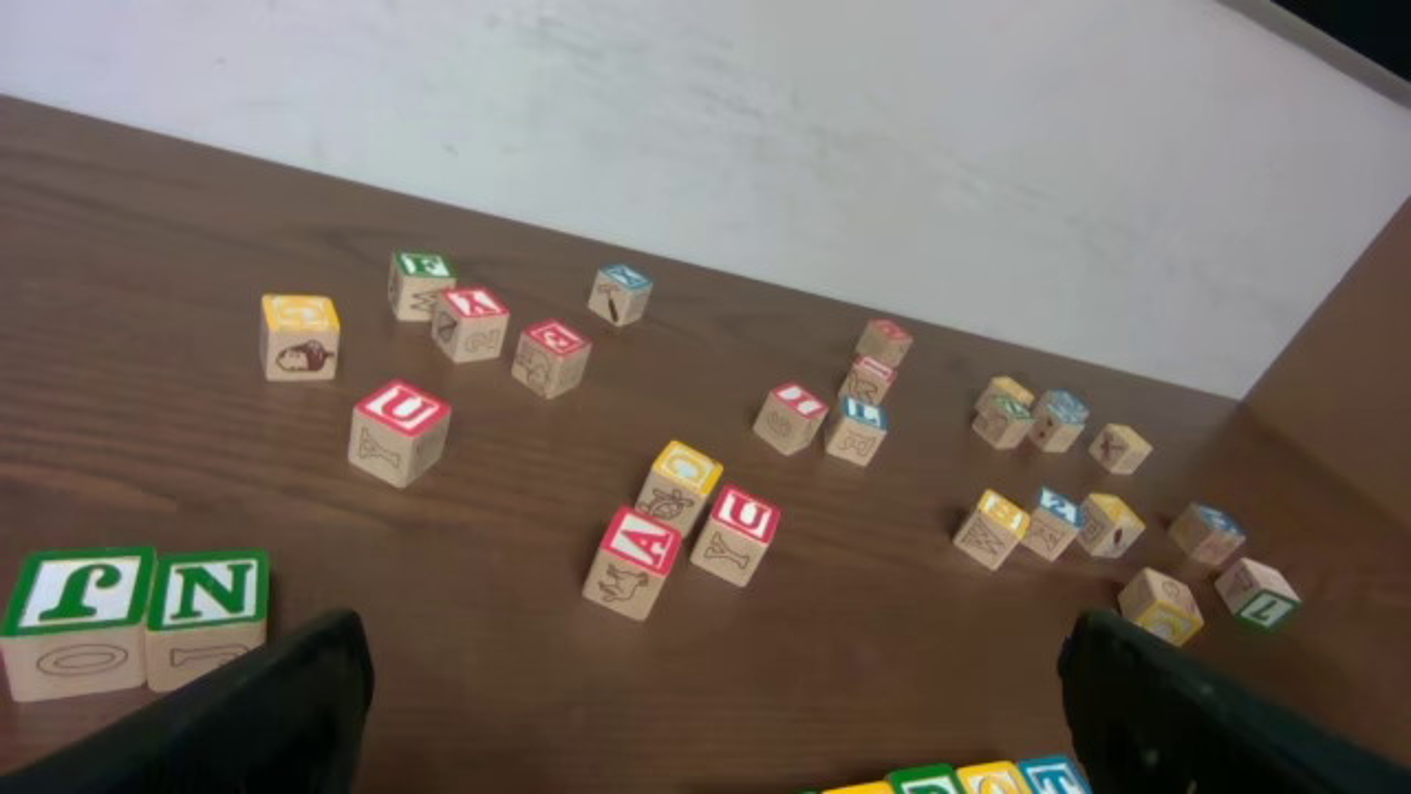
Question: Suppose the pale-topped wooden cube at (x=300, y=329) gets bumped rightward in the photo. Does that move it toward the centre?
Answer: Yes.

Question: If a hook dragged the pale-topped wooden cube at (x=300, y=329) horizontally until it lined up with the picture's centre, would it move right or left?
Answer: Right.

